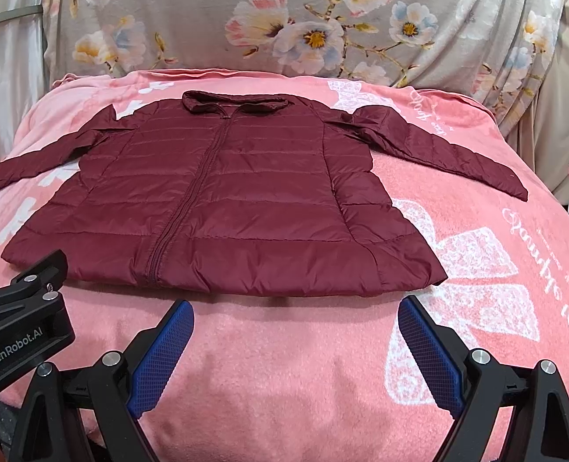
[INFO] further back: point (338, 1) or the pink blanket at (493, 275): Point (338, 1).
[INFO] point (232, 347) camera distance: 0.198 m.
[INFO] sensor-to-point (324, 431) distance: 0.151 m.
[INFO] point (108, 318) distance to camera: 0.201 m.
